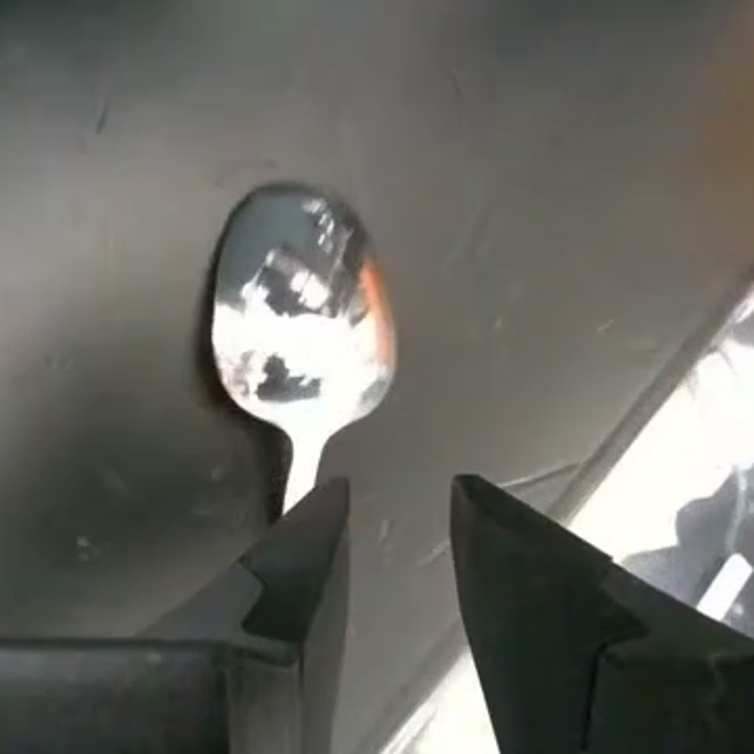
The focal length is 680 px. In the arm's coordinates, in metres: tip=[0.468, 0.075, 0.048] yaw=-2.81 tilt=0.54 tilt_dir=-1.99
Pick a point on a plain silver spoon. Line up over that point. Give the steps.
Plain silver spoon: pixel (298, 338)
Spot straight below the gripper: (291, 474)
Offset right in the image ≈ -0.001 m
Offset up in the image ≈ 0.031 m
Image right, in the arm's axes = (cos(yaw), sin(yaw)) = (cos(-2.81), sin(-2.81)) = (-0.946, -0.326)
Image up, in the arm's axes = (-sin(yaw), cos(yaw)) = (0.326, -0.946)
Move = offset right × image right + offset up × image up = -0.001 × (-0.946, -0.326) + 0.031 × (0.326, -0.946) = (0.011, -0.029) m
Goal = tip + move = (0.468, 0.075) + (0.011, -0.029) = (0.479, 0.046) m
Distance to move = √(0.011² + (-0.029)²) = 0.031 m
Lined up to begin with (within 0.02 m)? 0.031 ≥ 0.02, so no
